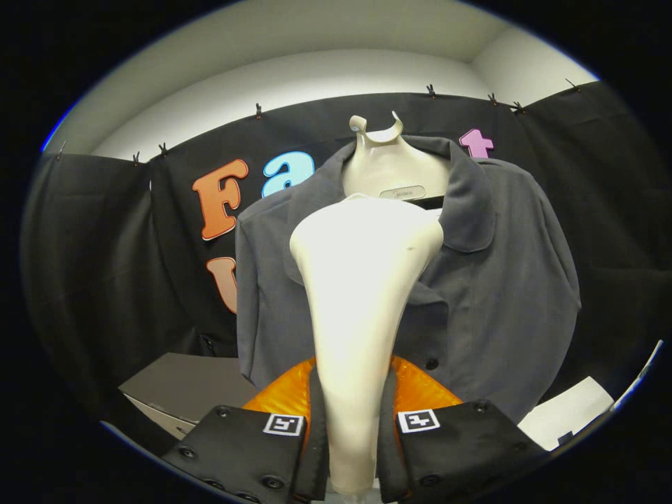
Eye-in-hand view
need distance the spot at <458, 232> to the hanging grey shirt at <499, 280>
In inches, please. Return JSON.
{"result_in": 3}
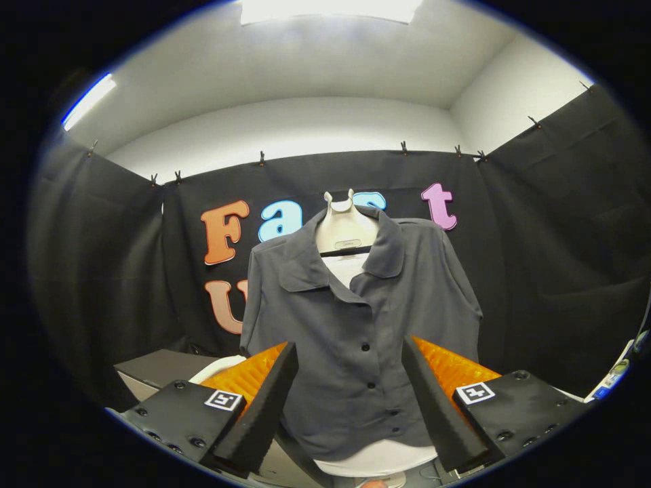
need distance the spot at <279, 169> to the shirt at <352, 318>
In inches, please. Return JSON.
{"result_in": 40}
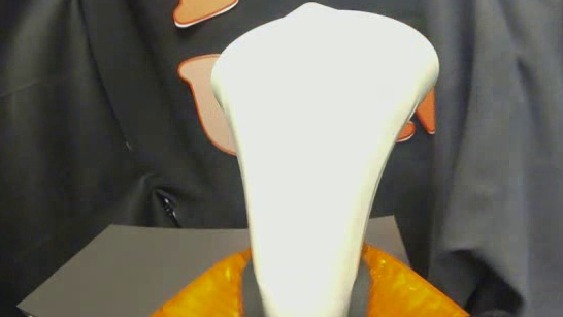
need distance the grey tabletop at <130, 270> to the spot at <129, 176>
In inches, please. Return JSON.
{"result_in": 23}
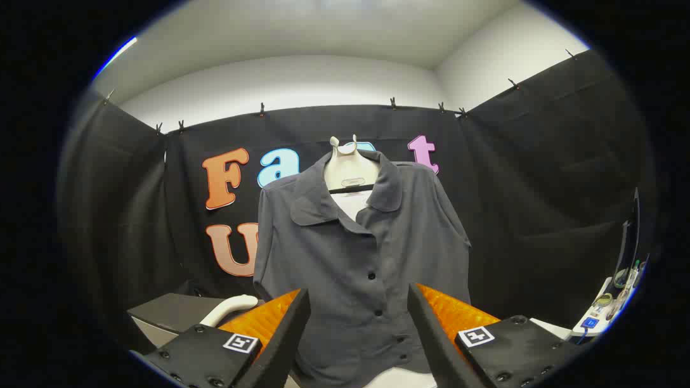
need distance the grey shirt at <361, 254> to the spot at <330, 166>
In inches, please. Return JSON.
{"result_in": 9}
